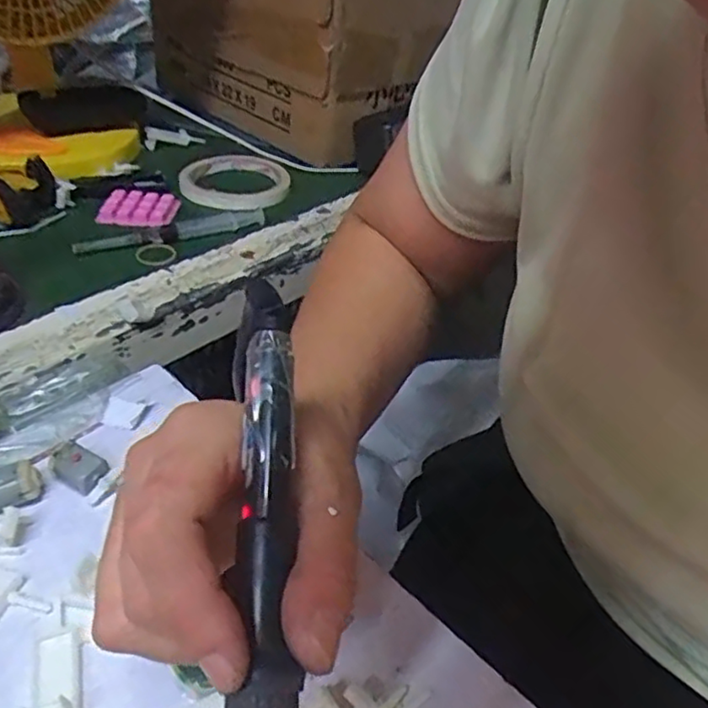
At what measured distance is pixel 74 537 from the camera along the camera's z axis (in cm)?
31.1

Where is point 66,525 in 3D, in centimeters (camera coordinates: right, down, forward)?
(-14.0, 8.4, 32.0)

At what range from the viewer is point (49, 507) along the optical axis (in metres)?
0.328

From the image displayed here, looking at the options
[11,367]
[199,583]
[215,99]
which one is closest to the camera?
[199,583]

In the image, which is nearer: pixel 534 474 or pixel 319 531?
pixel 319 531

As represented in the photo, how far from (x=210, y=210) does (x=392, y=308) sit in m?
0.267

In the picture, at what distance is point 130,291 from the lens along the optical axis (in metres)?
0.447

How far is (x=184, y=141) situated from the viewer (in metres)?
0.698

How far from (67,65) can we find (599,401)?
2.241 ft

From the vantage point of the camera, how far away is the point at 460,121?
11.80 inches

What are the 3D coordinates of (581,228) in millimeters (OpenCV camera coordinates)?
(85, -47, 246)

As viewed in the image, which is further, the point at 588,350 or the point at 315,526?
the point at 588,350

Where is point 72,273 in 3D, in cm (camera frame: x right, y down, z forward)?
(-21.2, -6.0, 49.2)

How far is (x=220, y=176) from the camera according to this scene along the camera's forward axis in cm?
61.7

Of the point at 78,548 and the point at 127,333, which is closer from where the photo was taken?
the point at 78,548

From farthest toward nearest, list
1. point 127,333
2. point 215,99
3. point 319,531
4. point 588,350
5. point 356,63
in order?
1. point 215,99
2. point 356,63
3. point 127,333
4. point 588,350
5. point 319,531

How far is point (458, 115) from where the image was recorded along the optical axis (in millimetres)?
299

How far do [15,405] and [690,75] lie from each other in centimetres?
36.1

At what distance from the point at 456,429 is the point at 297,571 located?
1.871 feet

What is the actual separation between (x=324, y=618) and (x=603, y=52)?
215 millimetres

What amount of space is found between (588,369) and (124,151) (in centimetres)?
52.6

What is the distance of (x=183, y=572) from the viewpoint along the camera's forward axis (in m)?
0.165

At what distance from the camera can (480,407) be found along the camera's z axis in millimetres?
750
